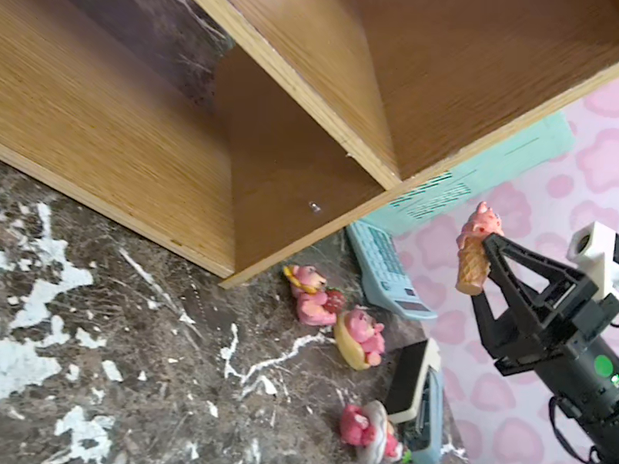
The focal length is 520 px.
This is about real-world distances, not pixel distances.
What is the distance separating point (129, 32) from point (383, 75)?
0.230 meters

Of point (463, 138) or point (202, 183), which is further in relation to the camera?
point (202, 183)

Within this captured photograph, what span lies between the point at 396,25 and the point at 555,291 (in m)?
0.232

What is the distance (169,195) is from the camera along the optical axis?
385 millimetres

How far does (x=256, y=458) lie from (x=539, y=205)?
0.616 metres

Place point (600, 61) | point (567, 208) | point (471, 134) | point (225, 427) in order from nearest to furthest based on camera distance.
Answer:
point (600, 61) → point (471, 134) → point (225, 427) → point (567, 208)

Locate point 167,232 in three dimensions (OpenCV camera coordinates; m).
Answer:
(-0.103, 0.001, 0.368)

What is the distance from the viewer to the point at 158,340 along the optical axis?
1.144 ft

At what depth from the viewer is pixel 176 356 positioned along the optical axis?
14.00 inches

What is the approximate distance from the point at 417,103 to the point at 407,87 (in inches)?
0.76

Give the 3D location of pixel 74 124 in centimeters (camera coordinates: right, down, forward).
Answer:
(-15.4, -6.5, 33.6)

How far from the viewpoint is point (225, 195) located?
448 millimetres

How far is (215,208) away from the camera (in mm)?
426

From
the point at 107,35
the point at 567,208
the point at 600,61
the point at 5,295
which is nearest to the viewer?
the point at 5,295

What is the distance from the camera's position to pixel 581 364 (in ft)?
1.307

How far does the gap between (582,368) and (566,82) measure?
0.693ft

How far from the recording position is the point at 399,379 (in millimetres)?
601

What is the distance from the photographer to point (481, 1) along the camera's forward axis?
36.6 centimetres

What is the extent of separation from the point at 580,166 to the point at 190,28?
1.923ft

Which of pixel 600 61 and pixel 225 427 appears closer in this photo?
pixel 600 61

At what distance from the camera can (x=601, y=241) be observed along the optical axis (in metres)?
0.460

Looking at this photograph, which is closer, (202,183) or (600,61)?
(600,61)

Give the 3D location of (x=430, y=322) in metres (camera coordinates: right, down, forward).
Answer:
(0.201, 0.143, 0.870)
